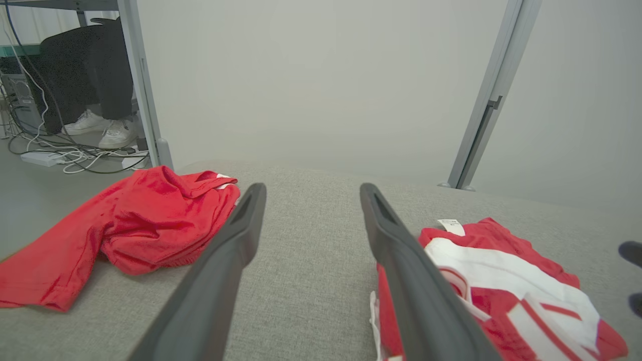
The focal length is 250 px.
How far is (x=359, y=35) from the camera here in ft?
1.98

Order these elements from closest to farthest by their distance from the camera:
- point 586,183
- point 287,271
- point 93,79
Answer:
point 287,271
point 586,183
point 93,79

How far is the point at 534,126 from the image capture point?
24.10 inches

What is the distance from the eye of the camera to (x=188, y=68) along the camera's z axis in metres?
0.72

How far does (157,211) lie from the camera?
10.07 inches

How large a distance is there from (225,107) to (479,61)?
2.298ft

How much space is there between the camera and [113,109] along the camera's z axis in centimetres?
122.4

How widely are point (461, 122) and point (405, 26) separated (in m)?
0.28

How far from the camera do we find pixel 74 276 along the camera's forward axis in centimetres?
20.4

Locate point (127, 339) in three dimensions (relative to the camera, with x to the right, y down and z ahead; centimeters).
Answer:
(-15.0, 12.7, 18.0)

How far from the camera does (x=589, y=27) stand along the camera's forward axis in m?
0.50

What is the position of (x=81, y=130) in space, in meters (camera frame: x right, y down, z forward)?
(-1.410, -0.258, 1.380)

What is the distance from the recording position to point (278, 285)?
0.754 ft

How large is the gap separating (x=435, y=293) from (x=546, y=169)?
830 millimetres

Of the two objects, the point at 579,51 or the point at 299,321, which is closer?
the point at 299,321

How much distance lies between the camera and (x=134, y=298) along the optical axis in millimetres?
210

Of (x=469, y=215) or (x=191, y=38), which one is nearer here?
(x=469, y=215)

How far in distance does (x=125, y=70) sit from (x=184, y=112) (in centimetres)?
76.6

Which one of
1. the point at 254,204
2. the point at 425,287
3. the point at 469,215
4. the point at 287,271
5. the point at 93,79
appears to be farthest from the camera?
the point at 93,79

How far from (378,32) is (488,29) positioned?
0.807 ft

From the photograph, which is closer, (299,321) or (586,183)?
(299,321)

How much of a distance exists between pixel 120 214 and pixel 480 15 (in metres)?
0.74

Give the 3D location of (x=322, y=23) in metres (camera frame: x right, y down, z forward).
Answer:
(0.002, -0.376, 0.606)
